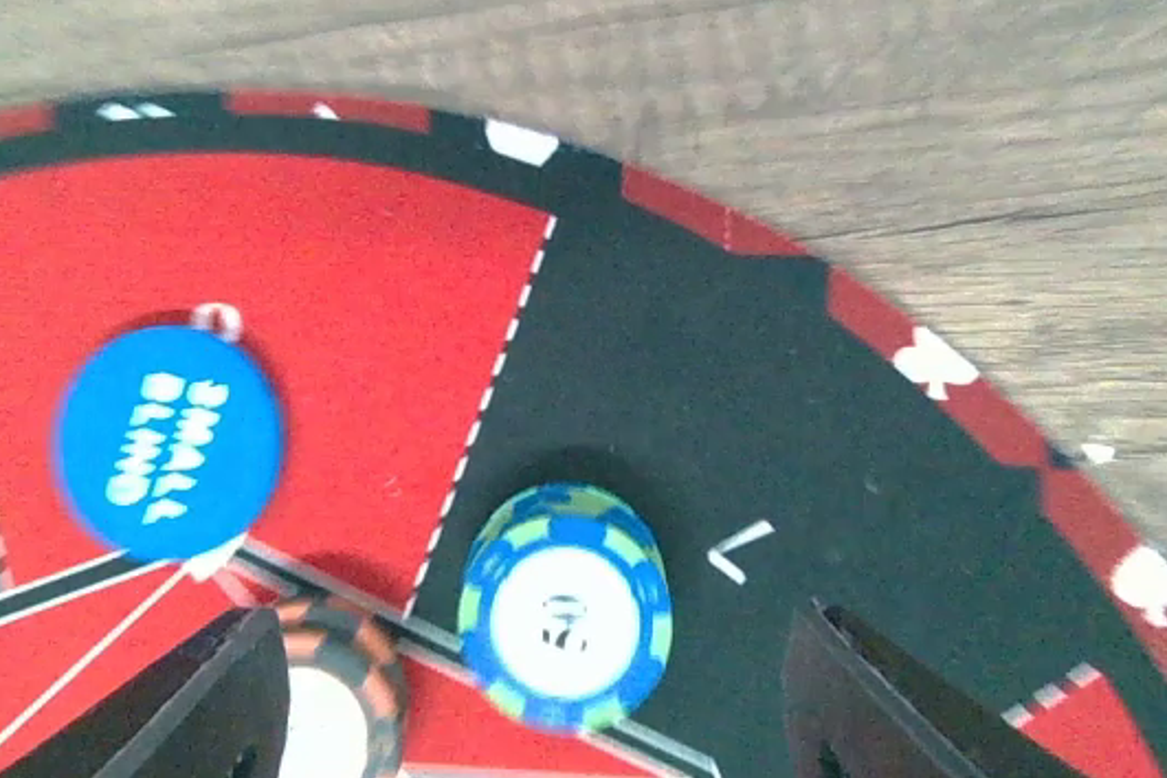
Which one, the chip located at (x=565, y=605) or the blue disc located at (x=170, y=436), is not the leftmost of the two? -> the chip
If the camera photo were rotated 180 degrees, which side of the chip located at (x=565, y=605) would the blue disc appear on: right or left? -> right
